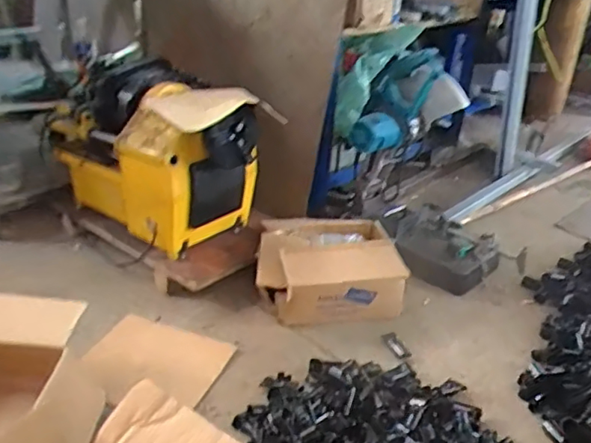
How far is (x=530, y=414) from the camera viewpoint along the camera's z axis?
3.983 ft

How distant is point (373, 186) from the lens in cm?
188.5

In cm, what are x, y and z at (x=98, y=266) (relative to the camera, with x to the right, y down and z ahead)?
(-57.3, 13.2, 167.2)

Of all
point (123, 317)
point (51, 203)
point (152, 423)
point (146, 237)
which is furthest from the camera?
point (51, 203)

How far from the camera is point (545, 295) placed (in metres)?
1.605

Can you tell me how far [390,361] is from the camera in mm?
1330

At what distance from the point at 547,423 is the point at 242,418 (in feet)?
2.047

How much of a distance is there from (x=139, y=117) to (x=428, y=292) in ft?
3.024

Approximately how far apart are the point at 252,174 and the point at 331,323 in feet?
1.503

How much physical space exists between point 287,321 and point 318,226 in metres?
0.304

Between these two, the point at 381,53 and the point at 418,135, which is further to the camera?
the point at 381,53

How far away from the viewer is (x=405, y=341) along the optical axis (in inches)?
55.73

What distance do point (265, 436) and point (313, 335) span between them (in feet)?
1.177

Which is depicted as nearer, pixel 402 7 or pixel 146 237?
pixel 146 237

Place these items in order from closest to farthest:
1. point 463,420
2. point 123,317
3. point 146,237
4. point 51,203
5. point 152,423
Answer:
1. point 152,423
2. point 463,420
3. point 123,317
4. point 146,237
5. point 51,203

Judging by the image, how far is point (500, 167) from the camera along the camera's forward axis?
2312 millimetres

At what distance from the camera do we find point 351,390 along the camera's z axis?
3.736 feet

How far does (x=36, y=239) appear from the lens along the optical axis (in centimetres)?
184.4

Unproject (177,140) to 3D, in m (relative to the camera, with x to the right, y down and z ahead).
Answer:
(-0.294, -0.203, 1.436)

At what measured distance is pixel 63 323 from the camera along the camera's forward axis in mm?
1154

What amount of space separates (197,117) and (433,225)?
2.771 ft

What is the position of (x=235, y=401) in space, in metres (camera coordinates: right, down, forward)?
(-0.124, 0.371, 1.187)

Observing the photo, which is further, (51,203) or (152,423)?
(51,203)
